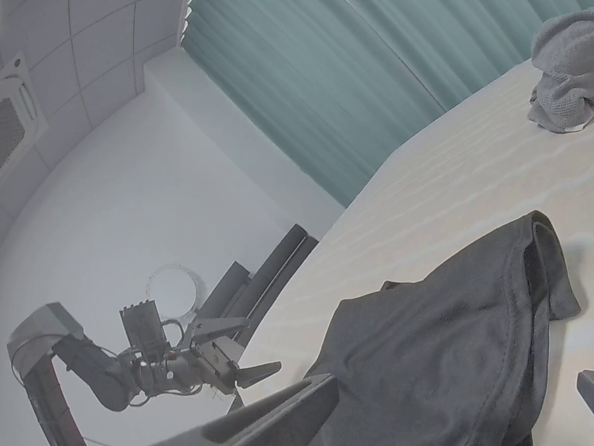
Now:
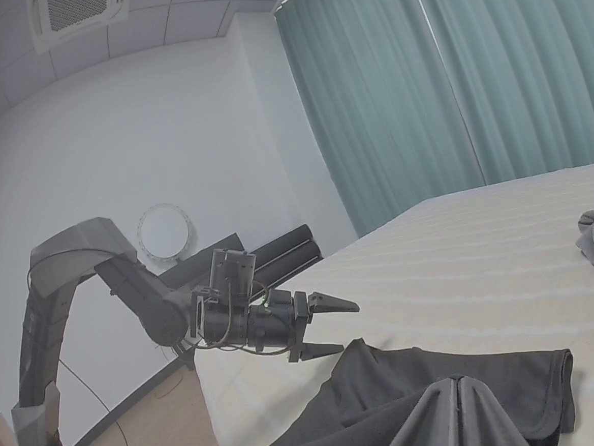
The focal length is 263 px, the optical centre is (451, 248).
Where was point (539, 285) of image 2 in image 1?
[500, 172]
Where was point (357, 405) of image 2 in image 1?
[341, 353]
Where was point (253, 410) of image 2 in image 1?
hidden
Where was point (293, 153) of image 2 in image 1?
[256, 164]
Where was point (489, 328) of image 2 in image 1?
[456, 232]
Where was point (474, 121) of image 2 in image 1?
[413, 57]
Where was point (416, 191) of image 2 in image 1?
[385, 149]
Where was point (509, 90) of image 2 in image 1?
[435, 12]
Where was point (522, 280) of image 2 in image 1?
[483, 176]
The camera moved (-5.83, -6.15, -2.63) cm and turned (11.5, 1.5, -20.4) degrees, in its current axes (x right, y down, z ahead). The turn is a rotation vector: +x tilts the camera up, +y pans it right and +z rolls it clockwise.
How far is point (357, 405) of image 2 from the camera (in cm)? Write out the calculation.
In image 1: (341, 353)
Lens distortion: too large to triangulate
Depth ~ 24.9 cm
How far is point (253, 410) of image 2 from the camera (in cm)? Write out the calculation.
In image 1: hidden, so can't triangulate
Depth ~ 30.8 cm
